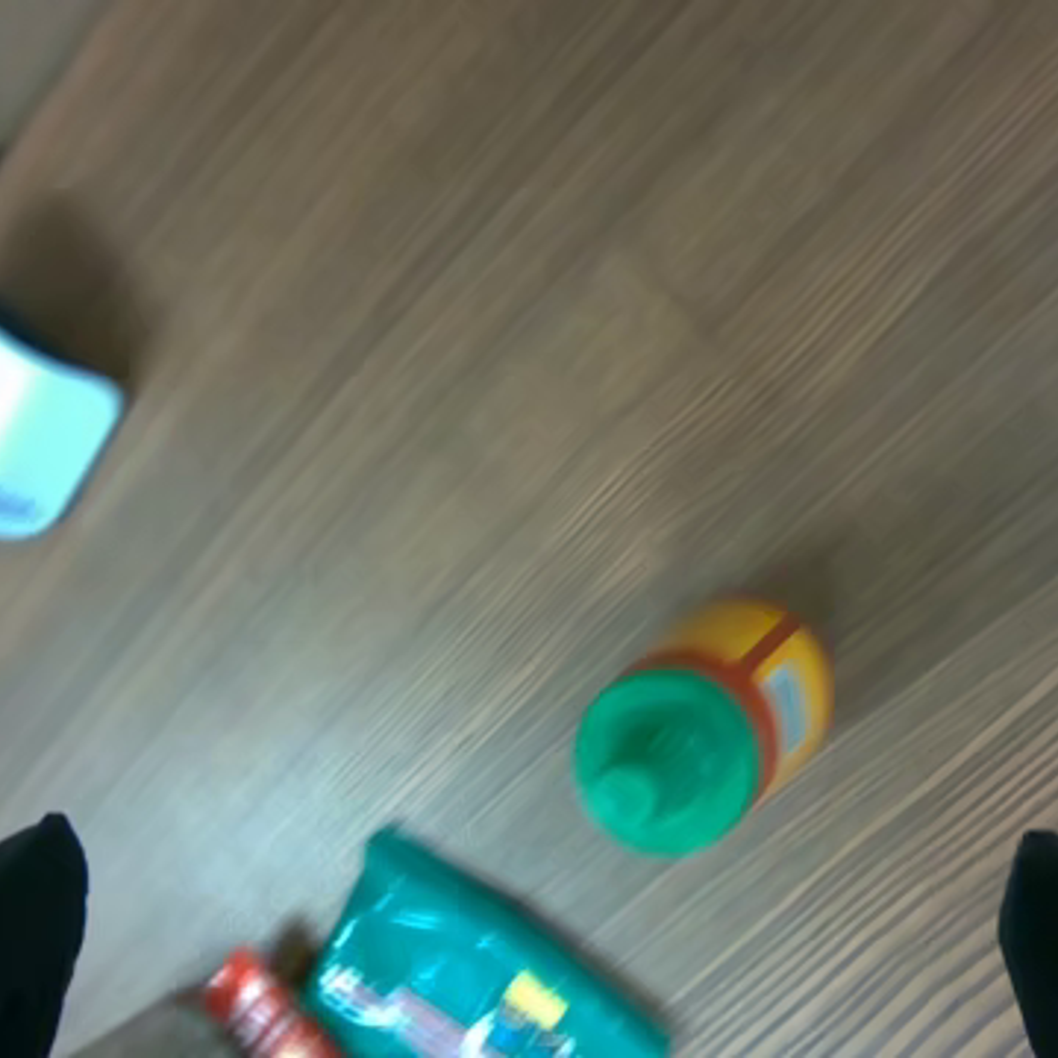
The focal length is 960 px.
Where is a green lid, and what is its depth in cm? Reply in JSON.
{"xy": [665, 736], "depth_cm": 23.0}
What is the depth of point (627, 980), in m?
0.36
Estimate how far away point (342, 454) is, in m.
0.41
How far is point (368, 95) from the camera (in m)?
0.41
